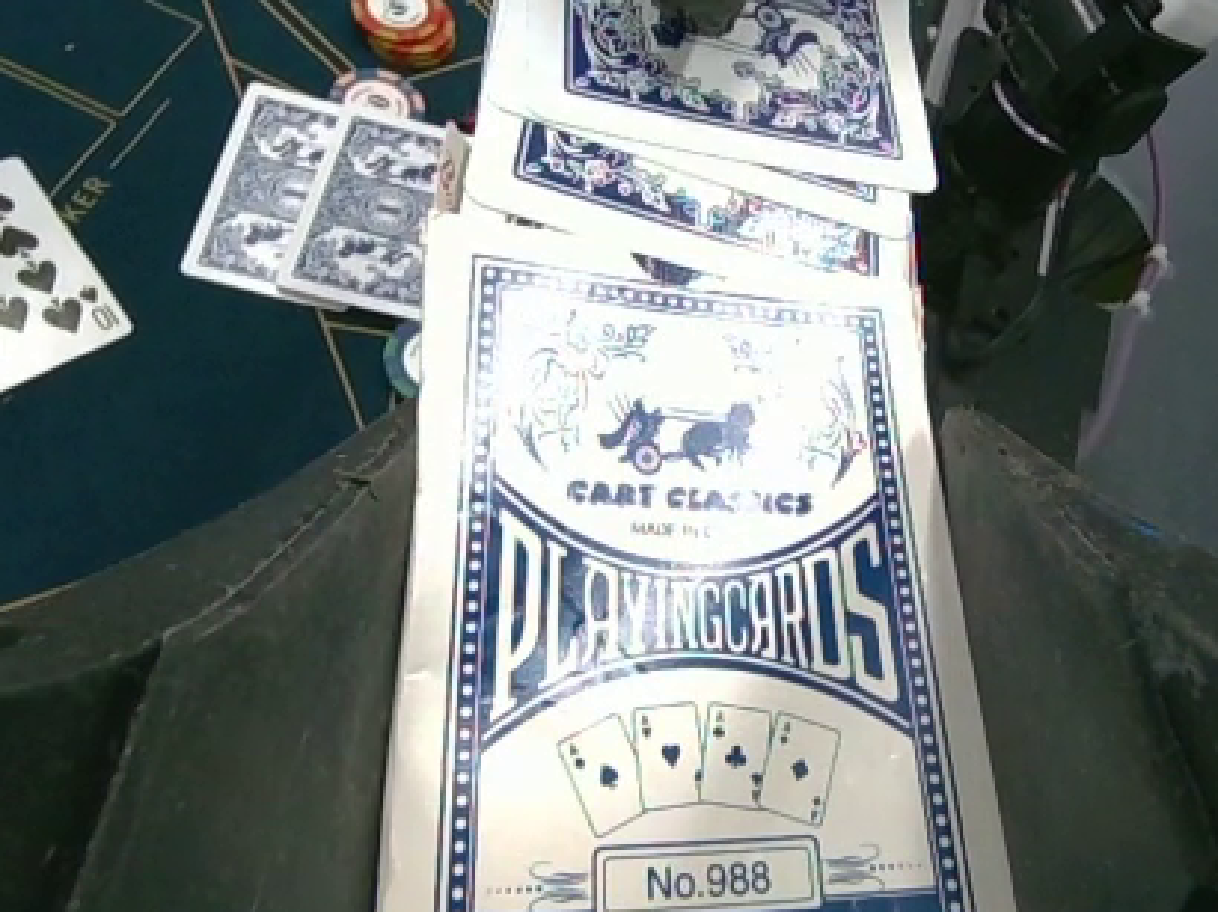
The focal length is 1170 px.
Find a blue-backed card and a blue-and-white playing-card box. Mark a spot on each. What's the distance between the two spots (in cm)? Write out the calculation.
Blue-backed card: at (357, 251), depth ≈ 46.0 cm
Blue-and-white playing-card box: at (693, 753), depth ≈ 12.0 cm
Offset in the image plane ≈ 15.2 cm
Depth offset = 46.0 − 12.0 = 34.0 cm
Straight-line distance = √(offset in the image plane² + depth offset²) = √(15.2² + 34.0²) = 37.2 cm
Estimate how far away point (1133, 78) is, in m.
0.503
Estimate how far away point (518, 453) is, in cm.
12.9
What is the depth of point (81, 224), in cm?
43.5
